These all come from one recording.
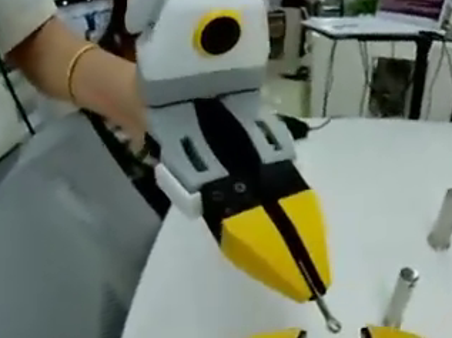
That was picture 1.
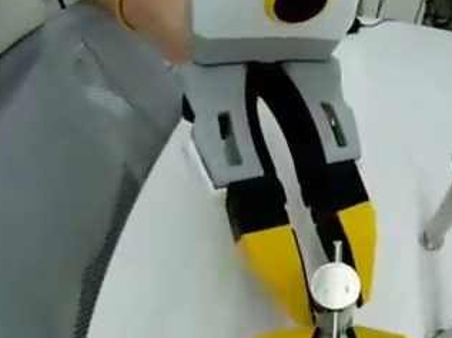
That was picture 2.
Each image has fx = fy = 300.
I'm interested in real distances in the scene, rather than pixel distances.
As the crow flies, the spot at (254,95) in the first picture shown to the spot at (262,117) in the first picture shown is 2.0 centimeters.
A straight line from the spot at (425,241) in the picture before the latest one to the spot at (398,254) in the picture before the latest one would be 3.8 centimeters long.
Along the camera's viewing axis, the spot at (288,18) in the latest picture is 11.2 centimeters out.
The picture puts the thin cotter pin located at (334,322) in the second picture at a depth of 10.4 centimeters.
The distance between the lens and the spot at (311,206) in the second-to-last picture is 13.7 centimeters.
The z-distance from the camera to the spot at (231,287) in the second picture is 17.5 centimeters.
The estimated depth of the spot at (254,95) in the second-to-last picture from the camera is 18.7 centimeters.
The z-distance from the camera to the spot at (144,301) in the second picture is 18.1 centimeters.
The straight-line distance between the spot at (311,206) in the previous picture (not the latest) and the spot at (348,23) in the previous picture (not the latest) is 60.9 centimeters.
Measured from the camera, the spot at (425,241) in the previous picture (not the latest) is 24.4 centimeters away.
